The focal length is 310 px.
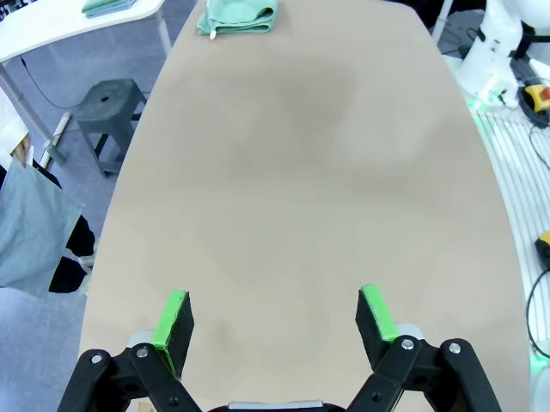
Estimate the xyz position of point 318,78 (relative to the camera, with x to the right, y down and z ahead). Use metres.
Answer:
(0.079, -0.239, 0.518)

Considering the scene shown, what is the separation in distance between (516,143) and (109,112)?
146.0 centimetres

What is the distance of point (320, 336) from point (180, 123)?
1.241 feet

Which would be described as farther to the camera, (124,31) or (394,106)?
(124,31)

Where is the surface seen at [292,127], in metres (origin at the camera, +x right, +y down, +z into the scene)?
(0.028, -0.129, 0.463)

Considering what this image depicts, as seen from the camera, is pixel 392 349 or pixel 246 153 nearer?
pixel 392 349

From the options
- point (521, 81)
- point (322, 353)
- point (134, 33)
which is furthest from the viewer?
point (134, 33)

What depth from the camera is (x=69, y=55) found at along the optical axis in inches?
84.99

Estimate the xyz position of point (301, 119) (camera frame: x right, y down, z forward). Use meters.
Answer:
(0.042, -0.144, 0.470)

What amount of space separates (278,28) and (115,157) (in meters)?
1.281

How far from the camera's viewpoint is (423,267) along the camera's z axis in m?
0.360

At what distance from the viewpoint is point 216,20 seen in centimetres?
57.5

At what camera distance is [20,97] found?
125.7cm

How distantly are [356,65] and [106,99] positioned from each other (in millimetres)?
1146

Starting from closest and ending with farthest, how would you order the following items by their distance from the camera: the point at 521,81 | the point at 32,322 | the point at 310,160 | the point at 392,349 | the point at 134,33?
the point at 392,349, the point at 310,160, the point at 521,81, the point at 32,322, the point at 134,33

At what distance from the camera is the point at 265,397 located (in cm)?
29.5

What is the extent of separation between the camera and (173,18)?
2225 millimetres

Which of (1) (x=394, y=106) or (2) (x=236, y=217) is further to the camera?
(1) (x=394, y=106)

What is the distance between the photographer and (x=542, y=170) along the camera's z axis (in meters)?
0.603

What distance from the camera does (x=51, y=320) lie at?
115.6 cm

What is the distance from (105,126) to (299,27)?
0.971m

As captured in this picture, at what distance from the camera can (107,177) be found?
1.521 meters

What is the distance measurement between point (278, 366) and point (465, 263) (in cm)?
27.4
